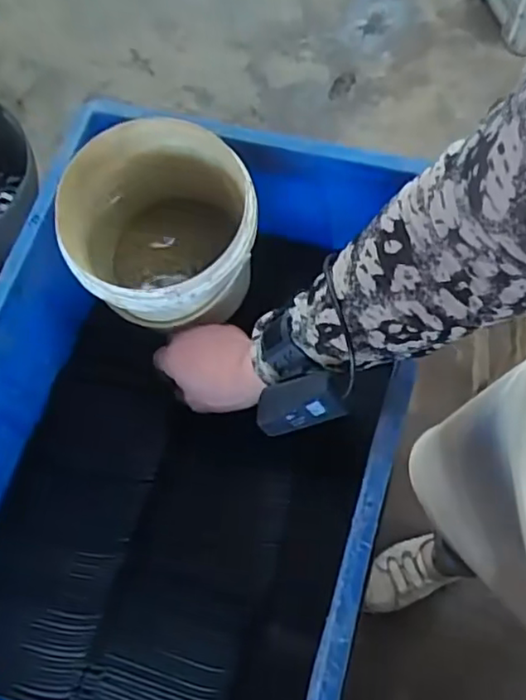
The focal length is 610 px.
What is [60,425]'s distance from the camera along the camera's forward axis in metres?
0.596

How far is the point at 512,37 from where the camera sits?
1.599 metres

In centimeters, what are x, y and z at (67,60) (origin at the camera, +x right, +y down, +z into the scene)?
(-52.2, -77.3, 163.4)

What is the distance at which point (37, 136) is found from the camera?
5.464 ft

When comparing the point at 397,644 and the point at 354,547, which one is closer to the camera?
the point at 354,547

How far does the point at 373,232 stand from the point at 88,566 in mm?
393

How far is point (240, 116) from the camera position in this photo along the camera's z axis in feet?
5.391

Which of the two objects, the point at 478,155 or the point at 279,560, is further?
the point at 279,560

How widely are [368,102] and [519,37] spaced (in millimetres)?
418

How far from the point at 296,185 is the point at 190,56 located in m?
1.296

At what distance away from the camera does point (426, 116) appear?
1.547m

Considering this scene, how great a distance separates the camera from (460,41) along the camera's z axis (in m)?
1.701

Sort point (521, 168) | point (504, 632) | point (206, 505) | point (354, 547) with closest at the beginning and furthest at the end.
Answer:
point (521, 168)
point (354, 547)
point (206, 505)
point (504, 632)

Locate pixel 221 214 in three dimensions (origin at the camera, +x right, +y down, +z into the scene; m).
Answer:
(-0.042, -0.138, 0.625)

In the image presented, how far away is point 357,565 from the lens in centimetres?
39.1

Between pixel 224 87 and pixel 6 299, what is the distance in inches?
51.93

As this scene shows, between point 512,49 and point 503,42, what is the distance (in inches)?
2.36

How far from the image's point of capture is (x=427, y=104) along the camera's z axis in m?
1.528

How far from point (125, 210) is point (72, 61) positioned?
1.275 metres

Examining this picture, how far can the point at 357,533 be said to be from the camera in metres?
0.400

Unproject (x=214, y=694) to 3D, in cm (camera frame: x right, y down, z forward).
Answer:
(-3.9, 27.7, 49.3)

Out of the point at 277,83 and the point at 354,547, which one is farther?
the point at 277,83

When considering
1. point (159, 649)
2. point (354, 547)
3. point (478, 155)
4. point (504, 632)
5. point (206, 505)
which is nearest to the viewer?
point (478, 155)
